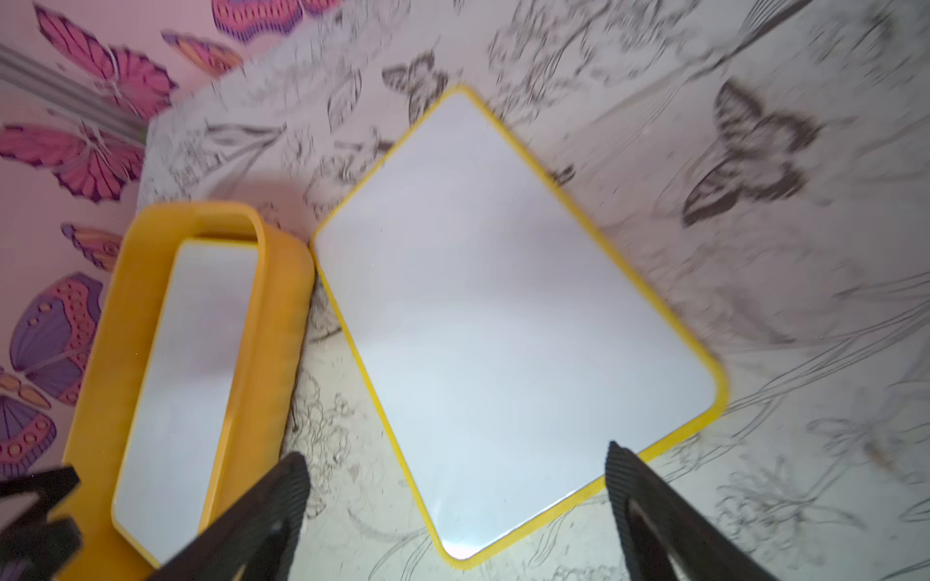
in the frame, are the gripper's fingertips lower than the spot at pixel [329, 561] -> No.
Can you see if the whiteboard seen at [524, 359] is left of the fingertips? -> No
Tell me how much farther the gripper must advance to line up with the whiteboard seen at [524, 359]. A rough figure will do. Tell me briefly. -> Estimated 122 mm.
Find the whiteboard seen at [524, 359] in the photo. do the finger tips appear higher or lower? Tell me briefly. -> The finger tips are lower in the photo.
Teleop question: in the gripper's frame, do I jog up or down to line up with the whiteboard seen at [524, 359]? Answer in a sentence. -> Move down.
